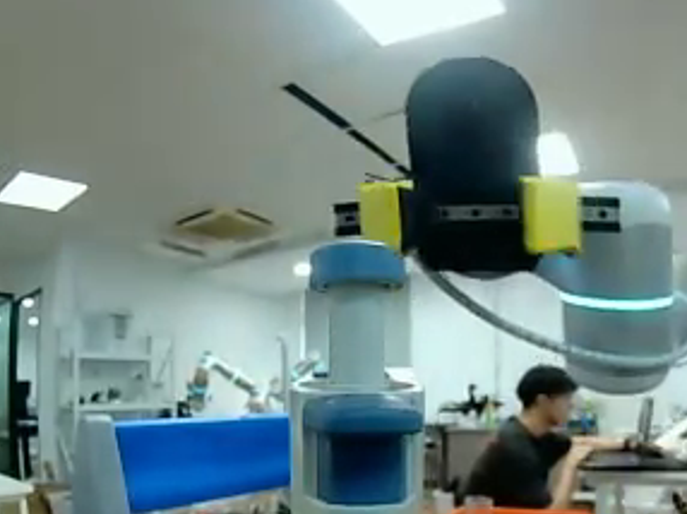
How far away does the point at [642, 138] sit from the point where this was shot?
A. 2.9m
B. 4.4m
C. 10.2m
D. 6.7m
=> A. 2.9m
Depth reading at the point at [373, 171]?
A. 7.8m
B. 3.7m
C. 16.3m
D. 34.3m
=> B. 3.7m
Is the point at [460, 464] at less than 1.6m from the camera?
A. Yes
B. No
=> B. No
